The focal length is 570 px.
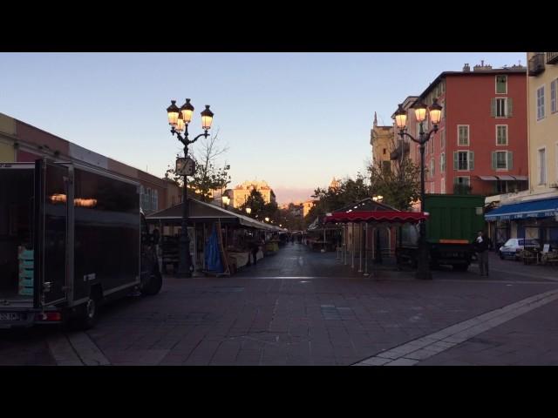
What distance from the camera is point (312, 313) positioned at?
11094mm

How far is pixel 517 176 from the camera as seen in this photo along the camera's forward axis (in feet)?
175

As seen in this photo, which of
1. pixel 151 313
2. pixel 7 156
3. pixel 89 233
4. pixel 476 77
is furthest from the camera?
pixel 476 77

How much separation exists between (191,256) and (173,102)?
6.04 m

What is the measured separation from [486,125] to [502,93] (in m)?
3.35

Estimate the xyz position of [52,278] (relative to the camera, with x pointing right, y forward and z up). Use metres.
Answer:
(-3.16, 8.01, -0.97)

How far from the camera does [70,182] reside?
8.53 metres

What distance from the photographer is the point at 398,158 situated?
52.4 m

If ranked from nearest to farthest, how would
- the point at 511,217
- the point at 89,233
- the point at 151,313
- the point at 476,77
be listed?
1. the point at 89,233
2. the point at 151,313
3. the point at 511,217
4. the point at 476,77

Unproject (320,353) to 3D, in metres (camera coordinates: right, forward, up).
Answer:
(0.54, 7.51, -1.90)

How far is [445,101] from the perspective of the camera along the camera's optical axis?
54.7 m

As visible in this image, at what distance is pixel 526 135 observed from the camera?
176 feet

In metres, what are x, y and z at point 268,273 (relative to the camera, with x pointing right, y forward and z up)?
(-0.42, 21.88, -2.45)

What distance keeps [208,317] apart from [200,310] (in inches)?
39.7

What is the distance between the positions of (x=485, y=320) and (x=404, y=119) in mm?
10101

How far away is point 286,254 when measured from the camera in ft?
136

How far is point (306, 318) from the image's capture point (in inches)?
412

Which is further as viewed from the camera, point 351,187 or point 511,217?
point 351,187

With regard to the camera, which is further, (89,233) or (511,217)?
(511,217)

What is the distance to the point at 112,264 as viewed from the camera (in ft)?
34.5

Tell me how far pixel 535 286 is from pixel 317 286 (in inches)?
258

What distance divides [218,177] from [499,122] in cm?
3136

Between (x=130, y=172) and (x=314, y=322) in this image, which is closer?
(x=314, y=322)
